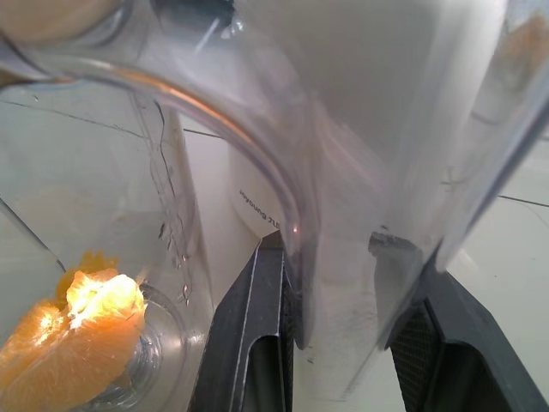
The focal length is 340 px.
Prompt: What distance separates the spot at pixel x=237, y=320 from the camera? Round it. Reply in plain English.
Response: That's 6cm.

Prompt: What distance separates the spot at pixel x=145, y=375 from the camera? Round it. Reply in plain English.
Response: That's 13cm.

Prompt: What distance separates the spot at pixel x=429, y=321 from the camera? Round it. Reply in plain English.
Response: That's 6cm.

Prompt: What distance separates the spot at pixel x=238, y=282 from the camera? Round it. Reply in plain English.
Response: That's 7cm.

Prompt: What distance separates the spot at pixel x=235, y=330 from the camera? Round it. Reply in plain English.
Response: That's 6cm.

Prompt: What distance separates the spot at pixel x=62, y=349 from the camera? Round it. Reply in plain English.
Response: That's 10cm.

